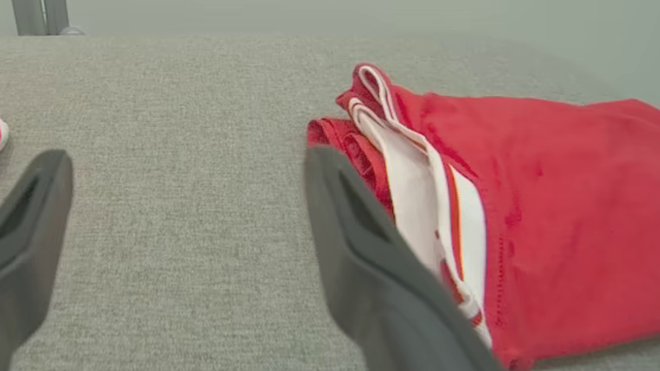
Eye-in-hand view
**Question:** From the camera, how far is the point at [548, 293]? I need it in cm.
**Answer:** Roughly 25.0 cm.

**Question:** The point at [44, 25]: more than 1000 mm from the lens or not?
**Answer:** No.

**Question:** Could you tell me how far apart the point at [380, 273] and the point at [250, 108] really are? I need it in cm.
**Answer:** Roughly 28.8 cm.

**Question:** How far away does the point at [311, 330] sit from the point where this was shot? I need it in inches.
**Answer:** Approximately 9.5 in.

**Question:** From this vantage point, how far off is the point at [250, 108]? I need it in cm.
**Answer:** 36.1 cm, roughly.

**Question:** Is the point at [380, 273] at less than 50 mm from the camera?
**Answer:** No.

